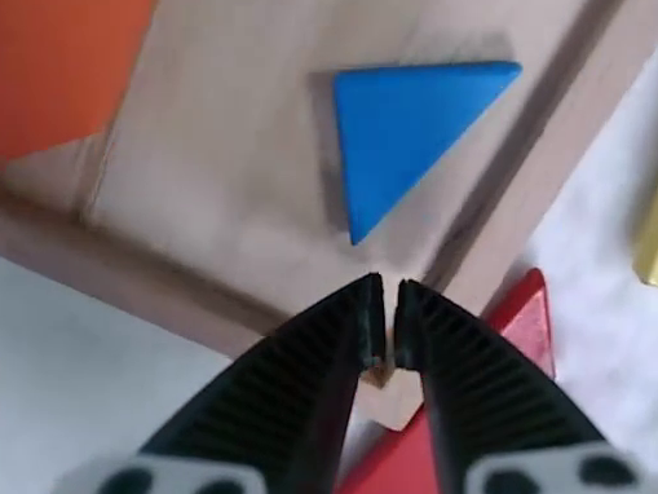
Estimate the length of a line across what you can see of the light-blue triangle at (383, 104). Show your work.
Actual span ≈ 2.5 cm
Edges: (348, 70), (440, 158)
Span in pixels = √((440 - 348)² + (158 - 70)²) = 127 px
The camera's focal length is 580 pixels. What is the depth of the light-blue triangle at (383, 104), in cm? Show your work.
Distance from the camera = focal length · actual span / span in pixels = 580 · 2.5 / 127 = 11.4 cm
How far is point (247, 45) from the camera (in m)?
0.114
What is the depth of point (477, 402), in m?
0.092
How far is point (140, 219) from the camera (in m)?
0.128
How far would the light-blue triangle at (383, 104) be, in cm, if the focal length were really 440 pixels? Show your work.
Distance from the camera = focal length · actual span / span in pixels = 440 · 2.5 / 127 = 8.7 cm
